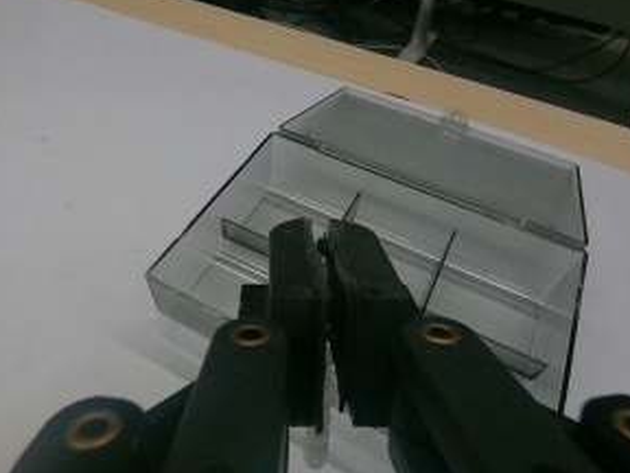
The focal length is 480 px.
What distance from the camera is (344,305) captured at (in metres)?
0.08

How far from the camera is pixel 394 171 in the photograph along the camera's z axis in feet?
0.91

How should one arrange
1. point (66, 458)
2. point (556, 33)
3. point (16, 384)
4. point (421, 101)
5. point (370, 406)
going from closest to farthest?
point (66, 458)
point (370, 406)
point (16, 384)
point (421, 101)
point (556, 33)

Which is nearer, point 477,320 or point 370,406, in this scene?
point 370,406

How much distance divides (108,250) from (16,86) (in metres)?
0.20

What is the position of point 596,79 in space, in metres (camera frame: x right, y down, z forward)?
(0.933, -0.523, 1.651)

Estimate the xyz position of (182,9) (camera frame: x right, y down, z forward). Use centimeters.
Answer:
(-14.9, -25.5, 51.9)

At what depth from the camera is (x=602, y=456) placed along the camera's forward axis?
5.9cm

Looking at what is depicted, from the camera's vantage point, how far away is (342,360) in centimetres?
8.4

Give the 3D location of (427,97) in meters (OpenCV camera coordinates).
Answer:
(0.102, -0.127, 0.442)

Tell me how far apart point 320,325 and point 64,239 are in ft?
0.82

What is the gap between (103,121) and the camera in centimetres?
35.2

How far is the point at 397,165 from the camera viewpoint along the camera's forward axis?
0.34 metres

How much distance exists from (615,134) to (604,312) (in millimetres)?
217

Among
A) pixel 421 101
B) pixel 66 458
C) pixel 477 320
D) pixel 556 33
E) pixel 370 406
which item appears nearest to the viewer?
pixel 66 458

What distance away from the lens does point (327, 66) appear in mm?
463

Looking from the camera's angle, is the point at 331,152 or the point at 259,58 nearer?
the point at 331,152

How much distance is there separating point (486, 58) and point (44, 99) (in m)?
1.63

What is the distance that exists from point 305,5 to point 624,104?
1138 millimetres

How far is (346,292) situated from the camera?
0.267 feet

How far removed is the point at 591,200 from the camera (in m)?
0.35

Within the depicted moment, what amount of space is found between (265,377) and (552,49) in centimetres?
202.0

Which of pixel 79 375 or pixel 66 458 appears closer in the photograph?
pixel 66 458
